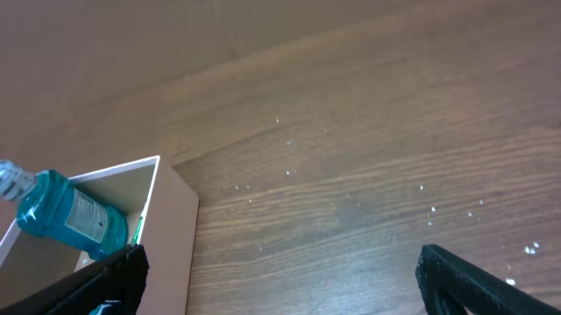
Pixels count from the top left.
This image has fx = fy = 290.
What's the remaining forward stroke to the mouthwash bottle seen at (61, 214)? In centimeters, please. I'd say 19.0 cm.
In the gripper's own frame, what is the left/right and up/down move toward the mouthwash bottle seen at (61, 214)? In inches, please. It's 9.7 in to the left and 4.8 in down in the gripper's frame.
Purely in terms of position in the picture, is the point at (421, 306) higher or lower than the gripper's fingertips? The point at (421, 306) is lower in the picture.
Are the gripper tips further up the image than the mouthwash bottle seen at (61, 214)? No.
